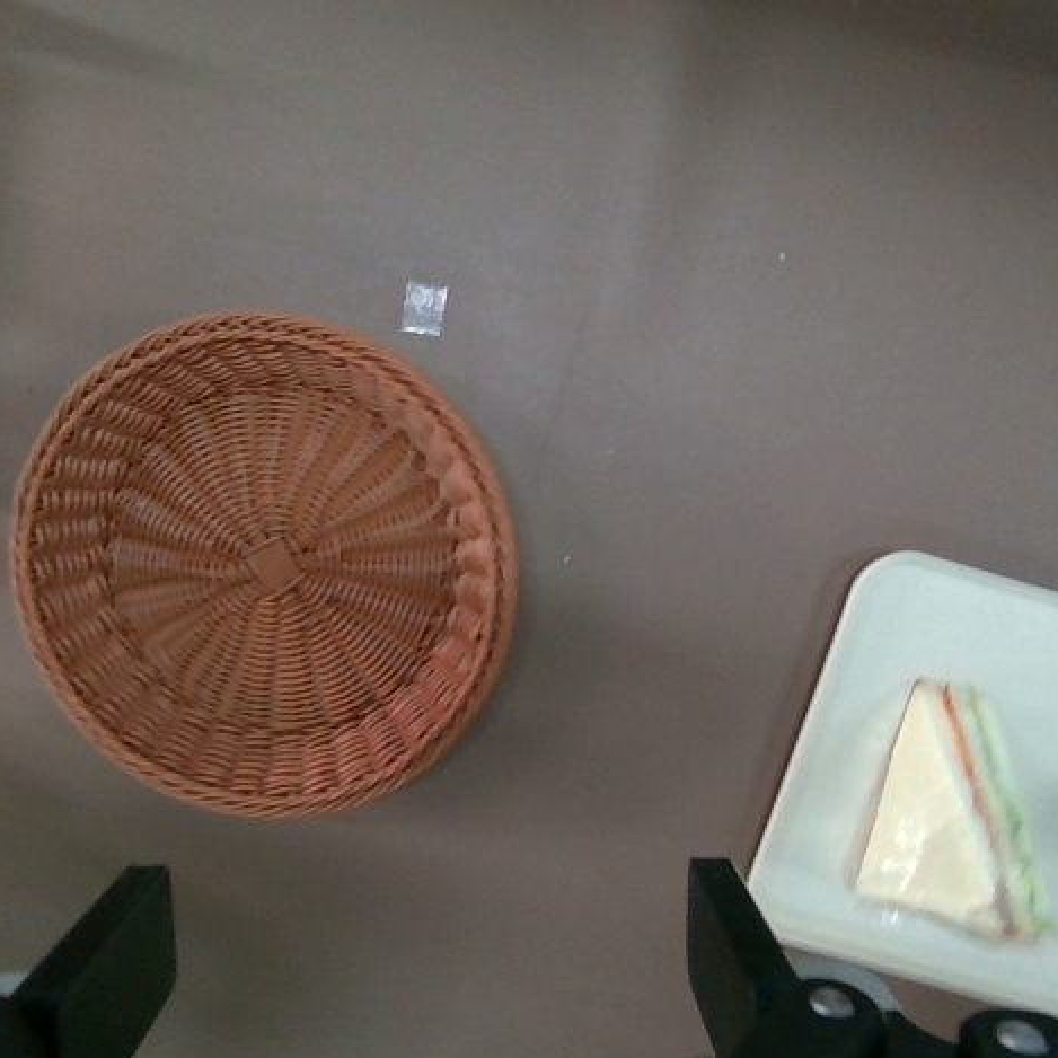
Operator: For my lab report, what is the width of the reddish-brown wicker basket? Roughly is fine.
Robot: 295 mm.
